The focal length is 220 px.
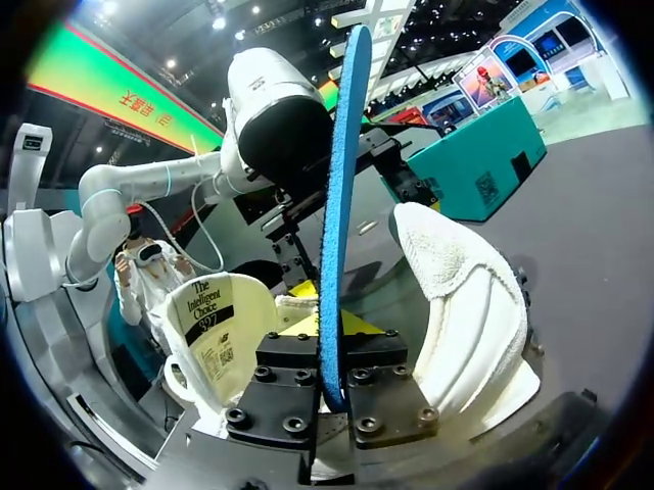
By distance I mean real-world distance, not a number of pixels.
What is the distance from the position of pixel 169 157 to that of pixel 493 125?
22.165 feet

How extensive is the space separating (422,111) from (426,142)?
15.886 feet

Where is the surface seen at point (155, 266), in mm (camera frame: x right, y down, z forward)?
(-920, 165, 851)

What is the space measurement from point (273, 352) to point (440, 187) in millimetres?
365

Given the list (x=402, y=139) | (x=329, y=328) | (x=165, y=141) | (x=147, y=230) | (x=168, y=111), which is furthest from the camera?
(x=165, y=141)

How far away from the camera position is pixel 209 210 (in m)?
2.478

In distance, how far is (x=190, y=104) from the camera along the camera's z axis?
424.4 centimetres

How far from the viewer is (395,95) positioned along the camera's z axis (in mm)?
6342

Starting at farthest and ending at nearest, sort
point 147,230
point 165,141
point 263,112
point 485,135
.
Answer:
point 165,141 → point 147,230 → point 485,135 → point 263,112

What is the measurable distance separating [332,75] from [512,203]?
7.693 metres

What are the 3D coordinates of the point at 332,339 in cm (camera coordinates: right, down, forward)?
(0.0, 4.0, 7.6)

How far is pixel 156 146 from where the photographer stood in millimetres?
4129

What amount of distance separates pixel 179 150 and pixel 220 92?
1.976 metres

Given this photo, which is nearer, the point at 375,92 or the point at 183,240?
the point at 183,240

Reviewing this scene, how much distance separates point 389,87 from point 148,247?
8276mm

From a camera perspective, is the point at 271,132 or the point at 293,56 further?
the point at 293,56

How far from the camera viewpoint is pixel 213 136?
5.367 meters

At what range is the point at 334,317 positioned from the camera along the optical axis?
3.07 inches

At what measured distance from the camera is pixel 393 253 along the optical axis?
41.9 centimetres

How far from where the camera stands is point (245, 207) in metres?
2.587

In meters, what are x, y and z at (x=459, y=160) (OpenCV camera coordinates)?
(0.184, -0.108, 0.261)

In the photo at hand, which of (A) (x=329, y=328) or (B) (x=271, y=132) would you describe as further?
(B) (x=271, y=132)

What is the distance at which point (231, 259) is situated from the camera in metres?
2.507
